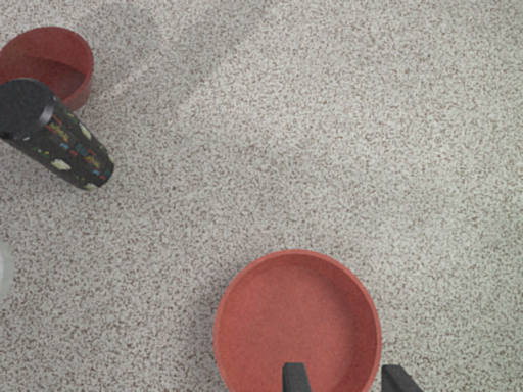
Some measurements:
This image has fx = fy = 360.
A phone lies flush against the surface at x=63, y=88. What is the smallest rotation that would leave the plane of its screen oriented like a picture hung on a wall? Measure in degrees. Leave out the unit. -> 90
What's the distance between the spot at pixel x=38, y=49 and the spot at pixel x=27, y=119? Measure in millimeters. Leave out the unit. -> 192
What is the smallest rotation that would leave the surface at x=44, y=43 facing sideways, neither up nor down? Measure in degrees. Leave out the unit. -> 26
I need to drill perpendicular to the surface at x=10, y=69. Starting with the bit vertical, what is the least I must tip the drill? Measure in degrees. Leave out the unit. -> 64
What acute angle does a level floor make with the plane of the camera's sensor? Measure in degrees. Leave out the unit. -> 16
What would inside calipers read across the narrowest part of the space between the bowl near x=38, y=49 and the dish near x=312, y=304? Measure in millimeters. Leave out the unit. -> 246
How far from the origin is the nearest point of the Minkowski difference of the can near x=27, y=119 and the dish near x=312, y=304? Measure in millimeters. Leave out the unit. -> 175
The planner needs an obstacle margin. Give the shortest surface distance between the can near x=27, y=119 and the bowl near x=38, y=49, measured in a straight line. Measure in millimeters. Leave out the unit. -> 27
